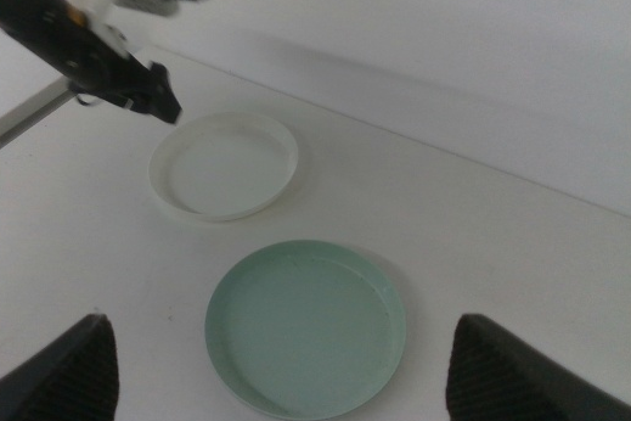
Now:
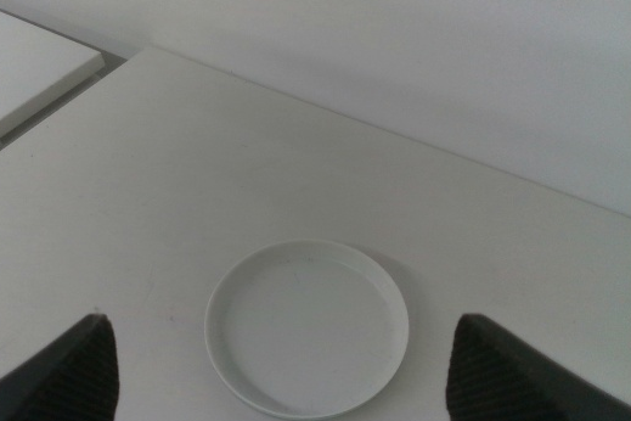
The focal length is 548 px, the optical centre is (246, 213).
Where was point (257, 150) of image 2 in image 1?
[255, 150]
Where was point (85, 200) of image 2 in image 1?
[84, 199]
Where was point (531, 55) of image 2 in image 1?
[530, 56]
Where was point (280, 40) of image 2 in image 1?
[279, 40]
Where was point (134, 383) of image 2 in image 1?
[132, 384]
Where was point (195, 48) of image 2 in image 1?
[194, 47]
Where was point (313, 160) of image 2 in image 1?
[311, 160]
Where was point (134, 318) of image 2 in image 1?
[132, 318]
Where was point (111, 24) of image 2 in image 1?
[110, 24]
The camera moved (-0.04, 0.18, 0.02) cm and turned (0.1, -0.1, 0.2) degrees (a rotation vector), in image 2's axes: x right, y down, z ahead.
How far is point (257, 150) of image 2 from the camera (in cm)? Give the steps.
Same point in image 1: (255, 150)
Lens distortion: small
Corrected for the turn = (255, 150) rotated by (-0.1, 0.1, -0.2) degrees = (256, 151)
Parallax in x = 256 - 257 = -1 px, too small to triangulate
Depth by eye ~ 70.4 cm
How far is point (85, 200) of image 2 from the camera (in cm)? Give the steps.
Same point in image 1: (84, 199)
Lens distortion: small
Corrected for the turn = (84, 199) rotated by (-0.1, 0.1, -0.2) degrees = (85, 201)
Parallax in y = 201 - 200 = 1 px, too small to triangulate
Depth by eye ~ 67.2 cm
